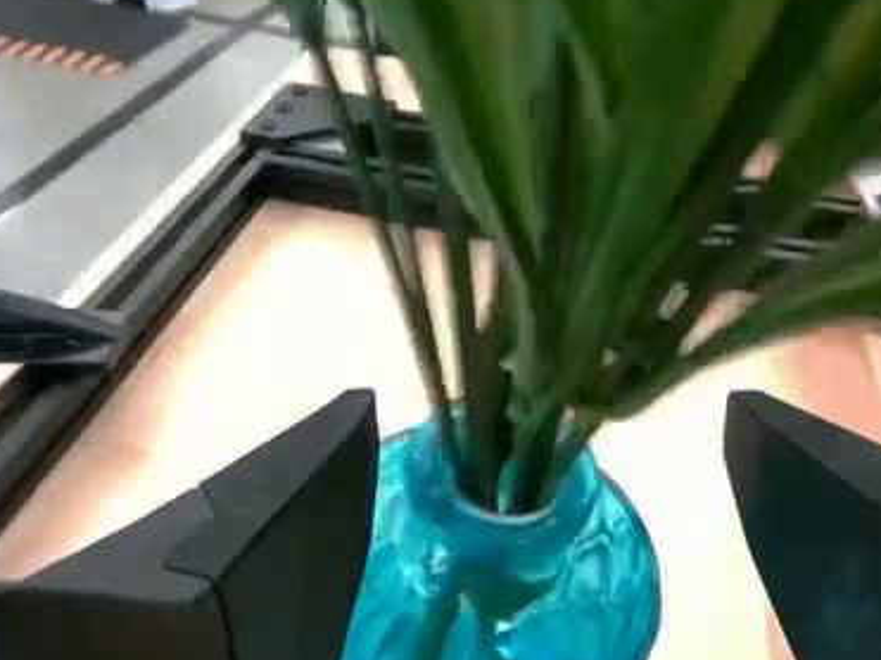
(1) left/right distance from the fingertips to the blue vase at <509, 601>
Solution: left: 0.7 cm
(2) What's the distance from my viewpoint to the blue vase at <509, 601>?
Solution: about 10.7 cm
